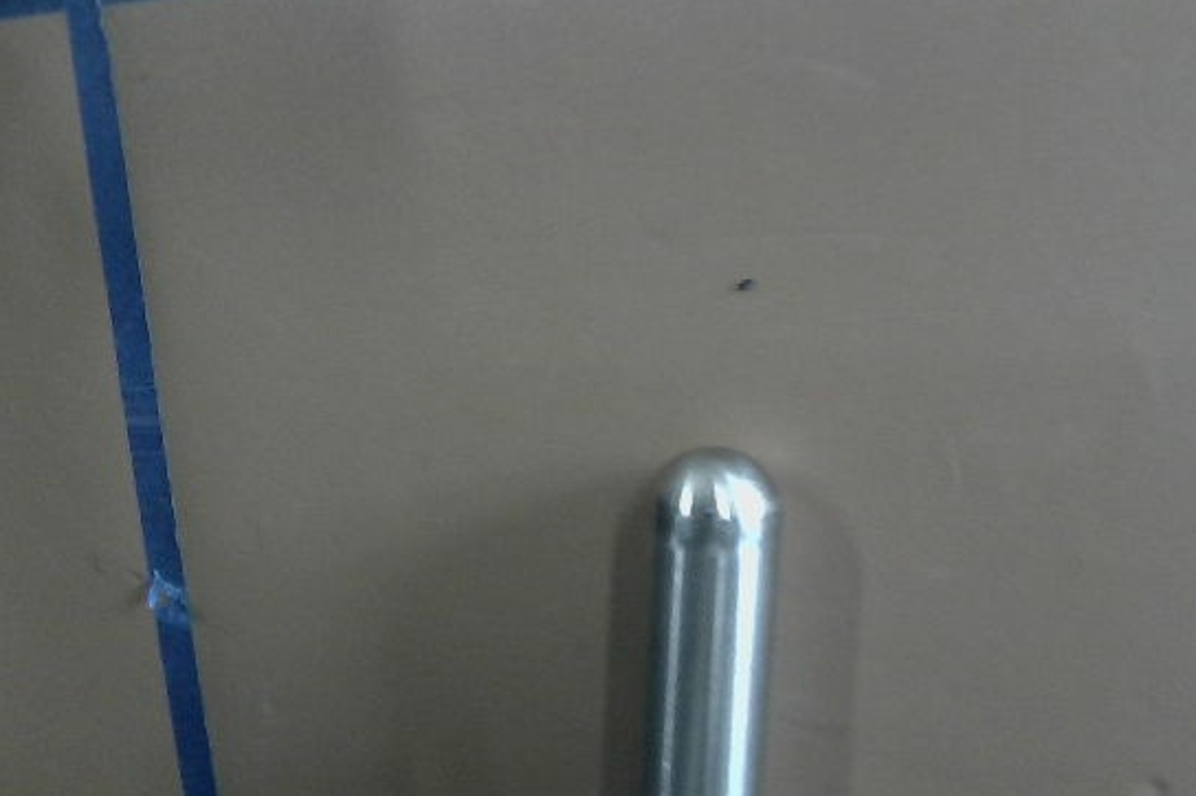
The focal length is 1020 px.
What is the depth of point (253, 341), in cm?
21.3
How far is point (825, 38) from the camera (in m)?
0.173
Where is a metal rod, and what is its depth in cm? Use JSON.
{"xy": [720, 515], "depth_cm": 19.1}
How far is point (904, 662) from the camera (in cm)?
18.8
